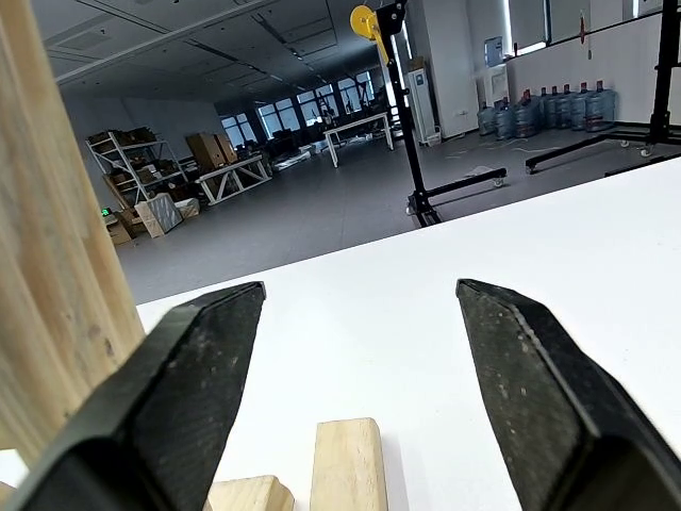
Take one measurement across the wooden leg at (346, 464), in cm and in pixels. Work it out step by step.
Physical size: about 3.7 cm
Opposite edges: (314, 464), (382, 464)
Size in the image = 382 - 314 = 68 px
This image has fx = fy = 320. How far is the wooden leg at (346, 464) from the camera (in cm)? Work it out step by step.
Depth = focal length * physical size / size in the image = 320 * 3.7 / 68 = 17.4 cm
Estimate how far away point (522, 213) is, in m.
0.412
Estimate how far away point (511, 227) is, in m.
0.390
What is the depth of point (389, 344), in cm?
27.4
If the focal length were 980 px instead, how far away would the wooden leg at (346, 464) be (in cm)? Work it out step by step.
Depth = focal length * physical size / size in the image = 980 * 3.7 / 68 = 53.3 cm
